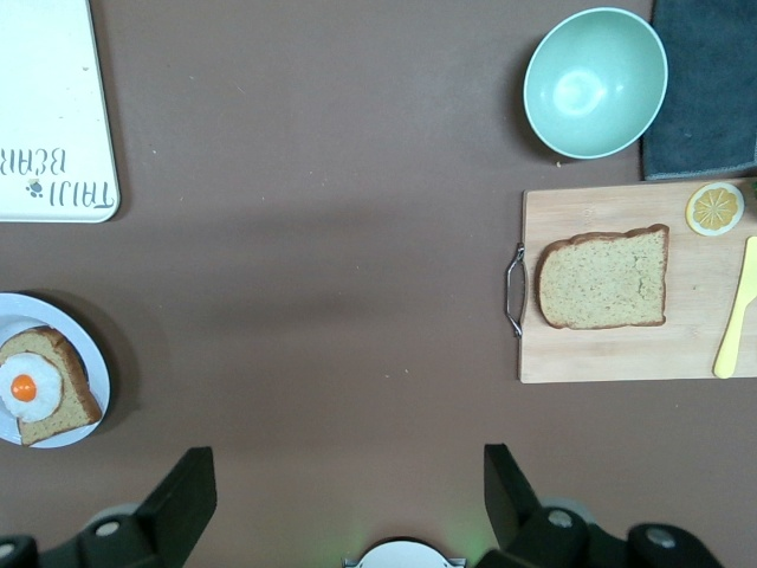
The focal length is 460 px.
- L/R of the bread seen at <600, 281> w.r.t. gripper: Right.
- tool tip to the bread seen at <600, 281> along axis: 34.8 cm.
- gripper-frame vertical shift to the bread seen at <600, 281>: 2.5 cm up.
